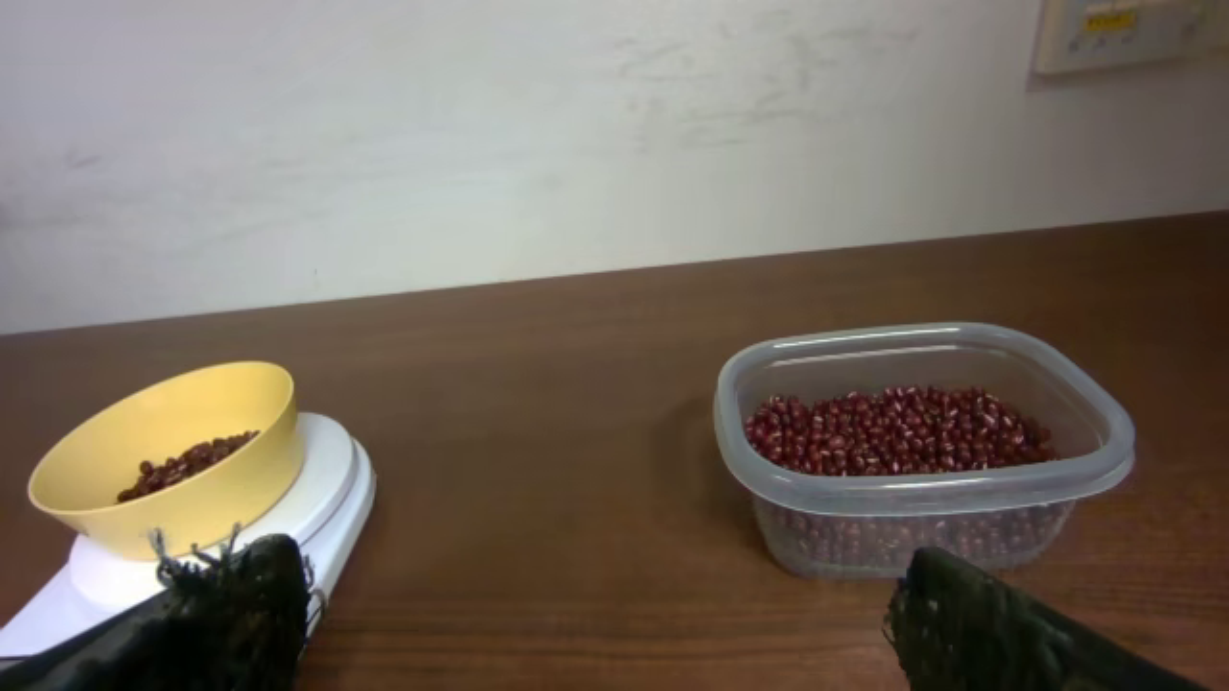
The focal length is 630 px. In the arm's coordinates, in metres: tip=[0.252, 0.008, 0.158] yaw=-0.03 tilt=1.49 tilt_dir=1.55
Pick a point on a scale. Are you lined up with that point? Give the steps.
Scale: pixel (100, 584)
Where the gripper would land if it went straight down: below the picture
Gap right in the picture: about -0.266 m
Gap up in the picture: about 0.135 m
Picture right, in the arm's axes = (cos(yaw), sin(yaw)) = (cos(-0.03), sin(-0.03)) = (1.000, -0.030)
Picture up, in the arm's axes = (-sin(yaw), cos(yaw)) = (0.030, 1.000)
Move = gap right * picture right + gap up * picture up = -0.266 * (1.000, -0.030) + 0.135 * (0.030, 1.000) = (-0.262, 0.143) m
Target = tip + move = (0.252, 0.008) + (-0.262, 0.143) = (-0.010, 0.151) m
Length of the move = sqrt((-0.262)^2 + 0.143^2) = 0.298 m
Lined up (within 0.02 m)? 0.298 >= 0.02, so no
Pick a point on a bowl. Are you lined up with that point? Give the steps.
Bowl: pixel (227, 400)
Where the gripper would land if it went straight down: below the picture
Gap right in the picture: about -0.242 m
Gap up in the picture: about 0.237 m
Picture right, in the arm's axes = (cos(yaw), sin(yaw)) = (cos(-0.03), sin(-0.03)) = (1.000, -0.030)
Picture up, in the arm's axes = (-sin(yaw), cos(yaw)) = (0.030, 1.000)
Move = gap right * picture right + gap up * picture up = -0.242 * (1.000, -0.030) + 0.237 * (0.030, 1.000) = (-0.235, 0.244) m
Target = tip + move = (0.252, 0.008) + (-0.235, 0.244) = (0.017, 0.252) m
Length of the move = sqrt((-0.235)^2 + 0.244^2) = 0.339 m
Lined up (within 0.02 m)? 0.339 >= 0.02, so no
